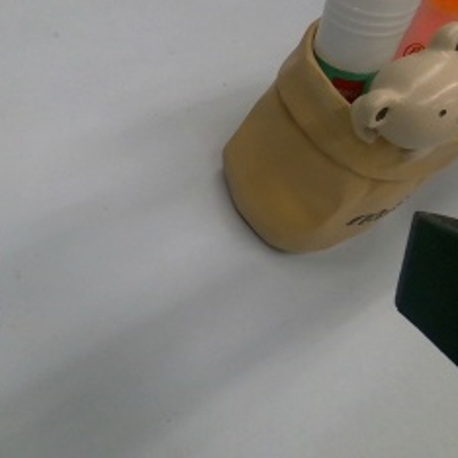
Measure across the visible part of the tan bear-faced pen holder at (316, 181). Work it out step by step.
True size ~ 7.0 cm
Edges: (289, 56), (412, 193)
Apparent size = sqrt((412 - 289)**2 + (193 - 56)**2) = 184 px
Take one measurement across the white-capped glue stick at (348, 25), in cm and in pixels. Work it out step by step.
True size ~ 2.5 cm
Edges: (323, 13), (394, 49)
Apparent size = sqrt((394 - 323)**2 + (49 - 13)**2) = 80 px
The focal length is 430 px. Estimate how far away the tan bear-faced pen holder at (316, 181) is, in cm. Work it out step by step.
Depth = focal length * true size / apparent size = 430 * 7.0 / 184 = 16.4 cm
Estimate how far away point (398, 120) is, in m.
0.114
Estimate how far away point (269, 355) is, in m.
0.172
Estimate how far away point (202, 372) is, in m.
0.163
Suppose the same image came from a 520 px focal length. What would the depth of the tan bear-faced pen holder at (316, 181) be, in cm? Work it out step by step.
Depth = focal length * true size / apparent size = 520 * 7.0 / 184 = 19.8 cm
